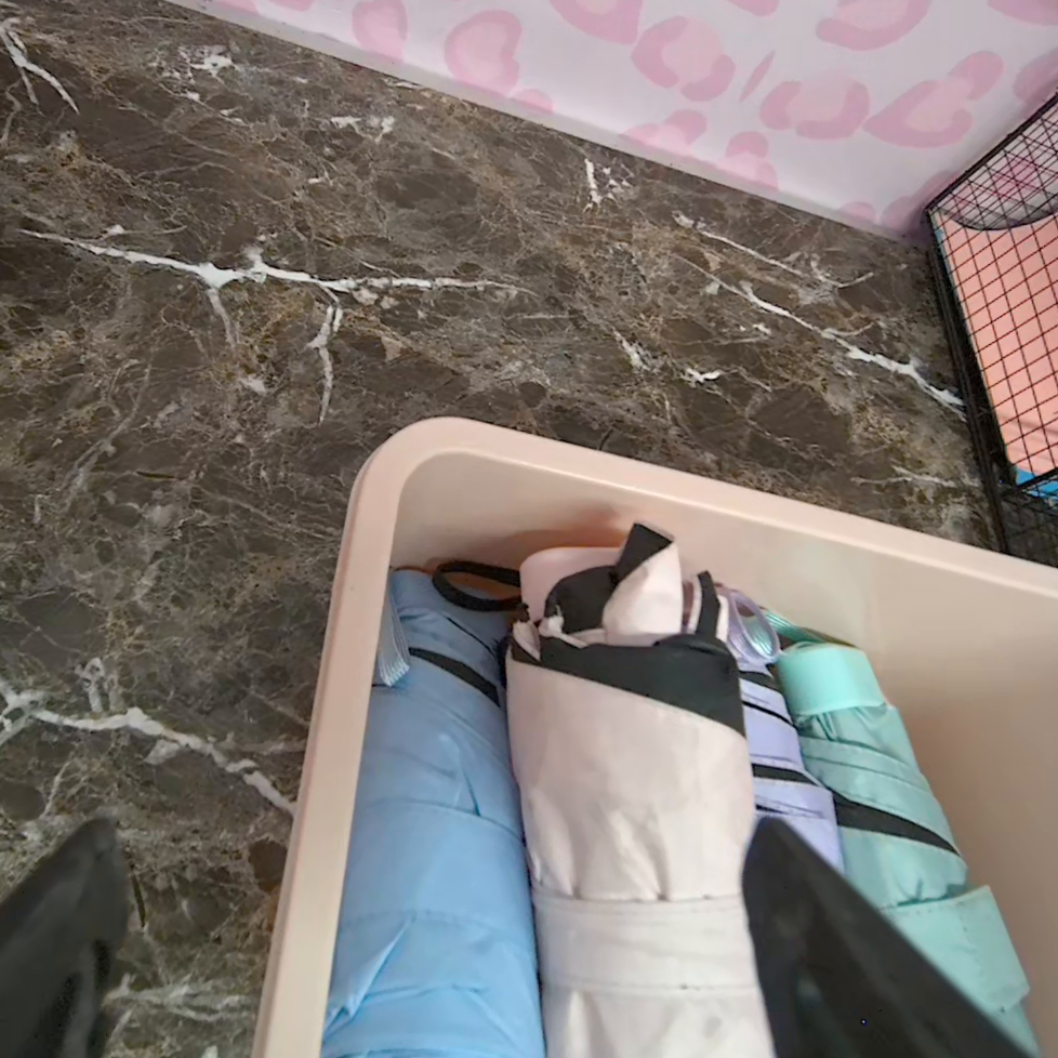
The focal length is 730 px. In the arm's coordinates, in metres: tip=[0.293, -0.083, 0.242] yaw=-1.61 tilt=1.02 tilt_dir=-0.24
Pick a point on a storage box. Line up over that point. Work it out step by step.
Storage box: pixel (1021, 673)
Where the gripper would land: (320, 870)
Error right in the image ≈ 0.285 m
Error up in the image ≈ 0.065 m
Image right, in the arm's axes = (cos(yaw), sin(yaw)) = (cos(-1.61), sin(-1.61)) = (-0.039, -0.999)
Image up, in the arm's axes = (-sin(yaw), cos(yaw)) = (0.999, -0.039)
Move = error right · image right + error up · image up = 0.285 · (-0.039, -0.999) + 0.065 · (0.999, -0.039) = (0.054, -0.287) m
Goal = tip + move = (0.293, -0.083) + (0.054, -0.287) = (0.347, -0.370) m
Length of the move = √(0.054² + (-0.287)²) = 0.292 m
Lined up already (within 0.02 m)? 0.292 ≥ 0.02, so no
